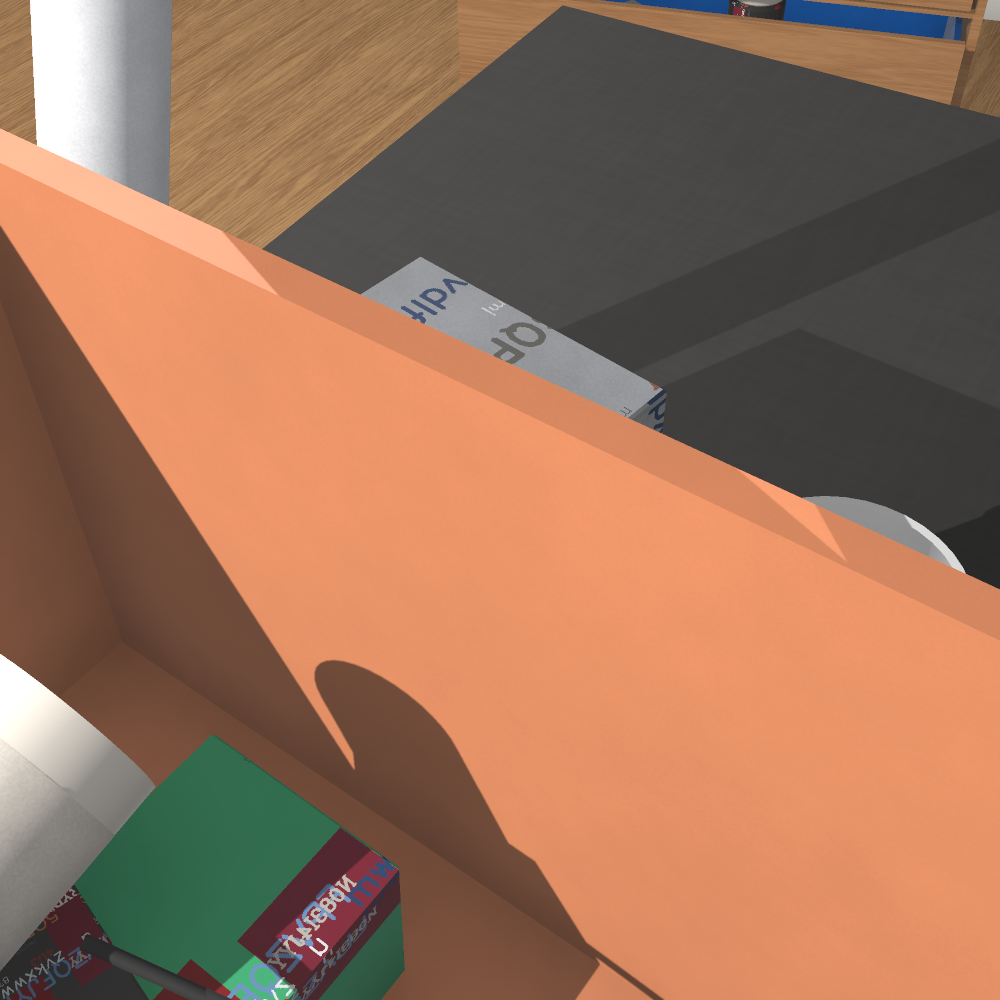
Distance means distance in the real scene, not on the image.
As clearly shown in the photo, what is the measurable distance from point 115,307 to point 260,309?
0.062 metres

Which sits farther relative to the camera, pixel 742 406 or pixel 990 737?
pixel 742 406

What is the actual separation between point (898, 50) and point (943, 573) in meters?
1.526

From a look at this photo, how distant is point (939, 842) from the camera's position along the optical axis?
268 millimetres

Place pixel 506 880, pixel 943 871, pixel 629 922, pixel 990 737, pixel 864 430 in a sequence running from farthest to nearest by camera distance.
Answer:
pixel 864 430 → pixel 506 880 → pixel 629 922 → pixel 943 871 → pixel 990 737

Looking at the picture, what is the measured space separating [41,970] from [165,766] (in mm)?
130

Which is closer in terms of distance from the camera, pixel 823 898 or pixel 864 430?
pixel 823 898

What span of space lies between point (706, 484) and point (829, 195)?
1.671ft

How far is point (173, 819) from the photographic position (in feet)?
1.203

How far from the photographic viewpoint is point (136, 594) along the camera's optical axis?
461 mm

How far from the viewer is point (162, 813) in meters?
0.368

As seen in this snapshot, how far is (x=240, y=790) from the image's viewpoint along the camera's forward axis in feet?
1.225

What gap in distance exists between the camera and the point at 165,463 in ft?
1.254

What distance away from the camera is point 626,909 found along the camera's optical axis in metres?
0.375

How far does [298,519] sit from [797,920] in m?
0.164

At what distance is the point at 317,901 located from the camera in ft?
1.154

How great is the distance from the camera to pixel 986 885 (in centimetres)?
26.7

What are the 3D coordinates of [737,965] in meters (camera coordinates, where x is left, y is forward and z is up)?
(-0.064, 0.354, -0.126)

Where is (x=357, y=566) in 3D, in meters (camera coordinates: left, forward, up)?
(0.038, 0.349, -0.018)

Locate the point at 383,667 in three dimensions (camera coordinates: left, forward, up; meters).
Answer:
(0.034, 0.376, -0.048)

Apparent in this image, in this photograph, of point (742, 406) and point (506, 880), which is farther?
point (742, 406)

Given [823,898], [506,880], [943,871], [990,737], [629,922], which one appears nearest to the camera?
[990,737]

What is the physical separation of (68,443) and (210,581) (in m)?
0.064
